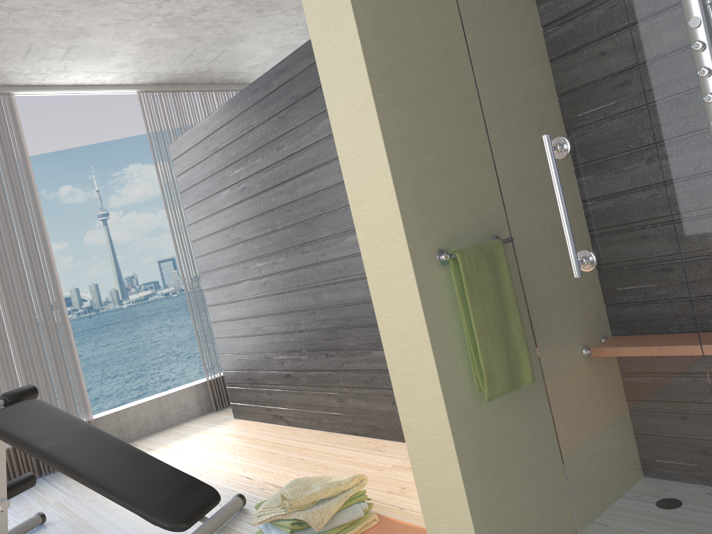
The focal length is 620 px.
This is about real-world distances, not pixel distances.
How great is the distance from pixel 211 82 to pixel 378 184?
4.18 meters

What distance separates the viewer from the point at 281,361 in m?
4.01

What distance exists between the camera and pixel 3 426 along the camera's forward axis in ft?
9.10

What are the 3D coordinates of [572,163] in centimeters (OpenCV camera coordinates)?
(44, -21, 127)

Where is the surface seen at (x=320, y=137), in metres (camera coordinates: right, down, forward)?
(-0.19, -0.68, 3.25)

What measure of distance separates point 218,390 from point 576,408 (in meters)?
4.23

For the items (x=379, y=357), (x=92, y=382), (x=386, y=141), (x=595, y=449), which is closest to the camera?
(x=595, y=449)

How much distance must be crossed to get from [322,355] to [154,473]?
120 cm

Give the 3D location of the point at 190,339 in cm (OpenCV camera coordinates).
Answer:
(-884, 389, 3302)

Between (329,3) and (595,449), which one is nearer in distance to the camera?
(595,449)

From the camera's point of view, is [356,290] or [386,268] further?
[356,290]

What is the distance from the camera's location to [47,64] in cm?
423

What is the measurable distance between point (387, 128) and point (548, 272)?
0.59 m

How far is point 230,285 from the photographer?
171 inches

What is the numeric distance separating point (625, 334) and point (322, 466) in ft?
7.26

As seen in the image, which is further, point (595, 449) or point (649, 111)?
point (595, 449)

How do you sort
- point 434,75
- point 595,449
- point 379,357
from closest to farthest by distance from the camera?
point 595,449
point 434,75
point 379,357

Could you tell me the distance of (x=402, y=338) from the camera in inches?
68.1

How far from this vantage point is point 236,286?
4.29 metres

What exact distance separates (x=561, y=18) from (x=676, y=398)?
78cm

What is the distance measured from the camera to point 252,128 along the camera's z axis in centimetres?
375

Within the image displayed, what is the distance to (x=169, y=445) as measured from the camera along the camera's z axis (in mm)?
4363

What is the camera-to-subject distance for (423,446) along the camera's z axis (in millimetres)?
1753
